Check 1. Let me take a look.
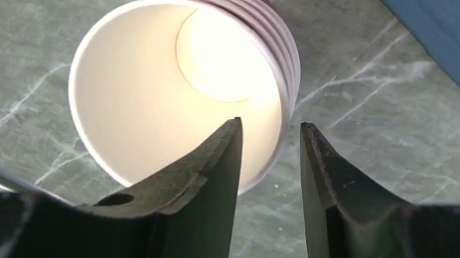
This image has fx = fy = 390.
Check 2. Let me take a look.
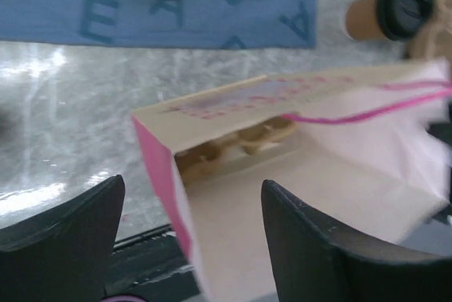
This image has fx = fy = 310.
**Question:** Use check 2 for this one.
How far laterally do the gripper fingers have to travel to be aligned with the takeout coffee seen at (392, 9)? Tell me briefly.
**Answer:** Close to 252 mm to the right.

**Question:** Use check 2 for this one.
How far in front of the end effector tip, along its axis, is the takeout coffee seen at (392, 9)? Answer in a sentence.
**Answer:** I'd say 323 mm.

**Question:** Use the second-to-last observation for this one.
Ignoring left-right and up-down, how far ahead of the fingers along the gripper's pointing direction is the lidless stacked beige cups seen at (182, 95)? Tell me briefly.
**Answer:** 52 mm or so.

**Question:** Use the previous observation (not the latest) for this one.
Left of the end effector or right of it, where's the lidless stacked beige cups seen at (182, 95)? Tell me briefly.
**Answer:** Easy: left.

